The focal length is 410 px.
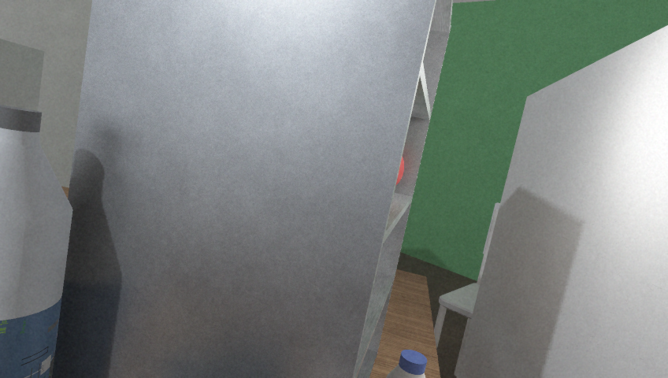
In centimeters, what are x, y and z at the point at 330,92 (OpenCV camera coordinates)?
(-0.3, -7.2, 30.5)

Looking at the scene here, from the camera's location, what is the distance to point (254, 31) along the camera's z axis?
1.039 feet

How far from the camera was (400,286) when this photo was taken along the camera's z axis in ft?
3.47

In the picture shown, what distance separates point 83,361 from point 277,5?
0.36m

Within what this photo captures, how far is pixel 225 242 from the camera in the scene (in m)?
0.34

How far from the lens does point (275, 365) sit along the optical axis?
0.33 m

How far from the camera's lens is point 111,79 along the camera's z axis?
35.2 centimetres

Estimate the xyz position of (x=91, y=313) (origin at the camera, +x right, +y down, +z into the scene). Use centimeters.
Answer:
(-22.3, 11.4, 37.4)

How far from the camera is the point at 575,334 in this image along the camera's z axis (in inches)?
22.27

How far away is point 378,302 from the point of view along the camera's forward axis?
52.8cm

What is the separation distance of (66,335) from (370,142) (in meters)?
0.34

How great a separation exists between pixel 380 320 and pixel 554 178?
17.06 inches

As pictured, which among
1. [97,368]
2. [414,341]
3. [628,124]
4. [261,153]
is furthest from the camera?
[414,341]

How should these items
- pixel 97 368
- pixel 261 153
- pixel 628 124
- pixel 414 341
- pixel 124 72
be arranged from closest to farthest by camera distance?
pixel 261 153, pixel 124 72, pixel 97 368, pixel 628 124, pixel 414 341

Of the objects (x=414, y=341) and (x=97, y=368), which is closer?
(x=97, y=368)

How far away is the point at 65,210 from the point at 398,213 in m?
0.30

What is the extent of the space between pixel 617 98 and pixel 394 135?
0.49 m

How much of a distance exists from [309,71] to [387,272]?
0.43m

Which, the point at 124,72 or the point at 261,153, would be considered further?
the point at 124,72

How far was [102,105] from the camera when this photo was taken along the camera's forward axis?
14.02 inches

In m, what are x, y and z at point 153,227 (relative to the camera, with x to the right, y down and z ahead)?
(-0.157, 0.033, 0.351)

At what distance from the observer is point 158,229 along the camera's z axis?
0.35 m
